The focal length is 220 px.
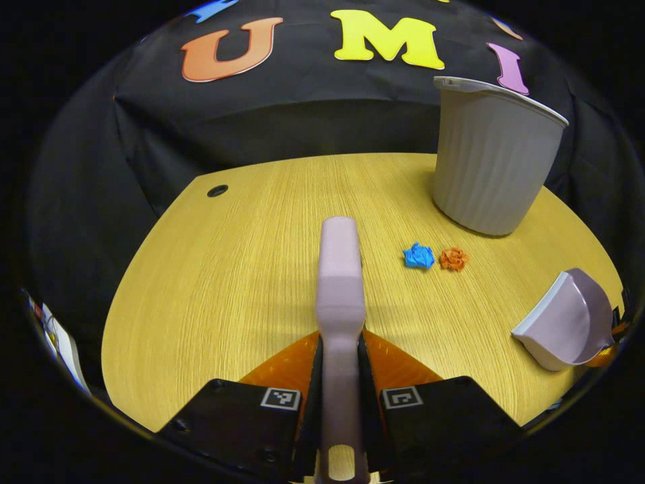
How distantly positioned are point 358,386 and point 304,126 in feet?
2.095

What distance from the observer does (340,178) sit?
416 millimetres

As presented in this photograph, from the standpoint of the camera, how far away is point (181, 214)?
0.383 meters

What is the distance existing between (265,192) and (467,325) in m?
0.405

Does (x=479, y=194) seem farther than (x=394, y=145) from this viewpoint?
No

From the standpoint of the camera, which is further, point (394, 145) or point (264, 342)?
point (394, 145)

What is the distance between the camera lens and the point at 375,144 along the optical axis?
0.577 metres

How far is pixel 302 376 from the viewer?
0.290ft

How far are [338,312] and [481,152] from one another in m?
0.256

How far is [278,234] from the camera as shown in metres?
0.294

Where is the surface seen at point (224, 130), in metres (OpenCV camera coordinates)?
(-0.295, -0.365, 0.491)

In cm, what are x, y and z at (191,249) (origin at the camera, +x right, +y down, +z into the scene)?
(-20.9, 1.3, 29.1)

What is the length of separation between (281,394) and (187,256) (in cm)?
28.9

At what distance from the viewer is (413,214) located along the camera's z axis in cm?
30.3

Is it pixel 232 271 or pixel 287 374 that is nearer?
pixel 287 374

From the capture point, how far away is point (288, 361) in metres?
0.103

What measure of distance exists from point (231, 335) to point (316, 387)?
0.138 m

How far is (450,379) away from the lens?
0.062 m

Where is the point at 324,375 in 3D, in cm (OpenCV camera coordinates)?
(-0.1, 8.8, 10.2)

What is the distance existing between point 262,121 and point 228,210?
1.131 ft

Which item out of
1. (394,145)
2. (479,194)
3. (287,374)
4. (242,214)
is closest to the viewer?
(287,374)

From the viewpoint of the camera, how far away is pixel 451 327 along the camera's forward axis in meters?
0.164

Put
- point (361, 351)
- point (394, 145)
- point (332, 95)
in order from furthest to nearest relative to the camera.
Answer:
point (394, 145)
point (332, 95)
point (361, 351)
